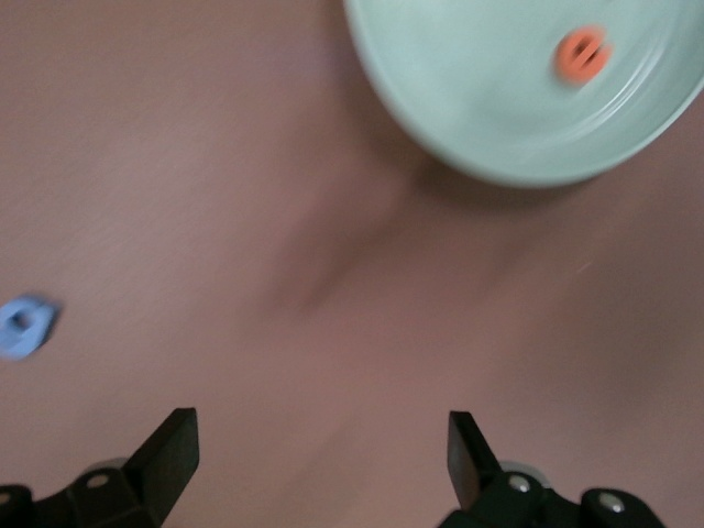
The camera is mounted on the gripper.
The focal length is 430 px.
How should I move — left/right, up/down — so the gripper aims at the green plate at (484,120)?
Right: 80 mm; up: 129 mm

Ignoring left-right and up-down, how far ahead of the fingers along the tool axis is the green plate at (484,120)?
Approximately 76 mm

